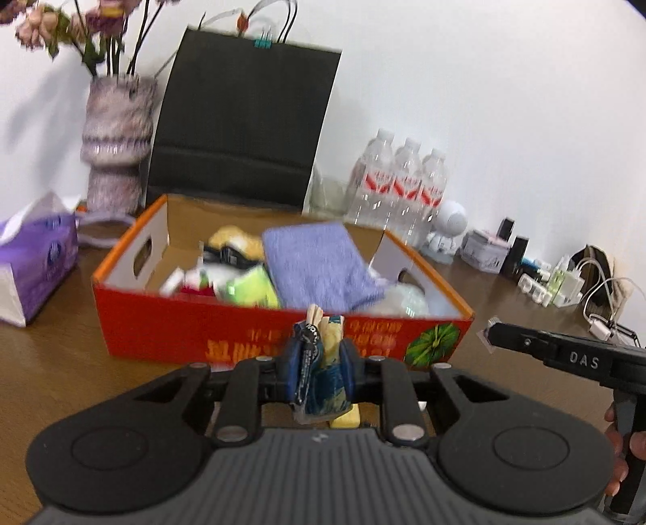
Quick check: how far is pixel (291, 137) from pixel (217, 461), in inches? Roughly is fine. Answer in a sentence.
Taking depth into account, pixel (291, 137) and pixel (217, 461) are 17 inches apart.
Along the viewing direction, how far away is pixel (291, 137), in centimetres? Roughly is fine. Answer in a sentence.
Pixel (291, 137) sits 42 centimetres from the camera.
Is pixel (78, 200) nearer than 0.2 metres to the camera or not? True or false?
False
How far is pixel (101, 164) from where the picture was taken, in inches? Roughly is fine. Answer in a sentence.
Along the camera's viewing axis, pixel (101, 164) is 14 inches out.
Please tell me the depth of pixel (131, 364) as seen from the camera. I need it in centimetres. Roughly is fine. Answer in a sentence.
The distance between the lens and pixel (131, 364) is 20 centimetres.
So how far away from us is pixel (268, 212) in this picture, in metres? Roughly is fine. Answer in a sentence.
The distance between the lens and pixel (268, 212) is 0.40 metres.
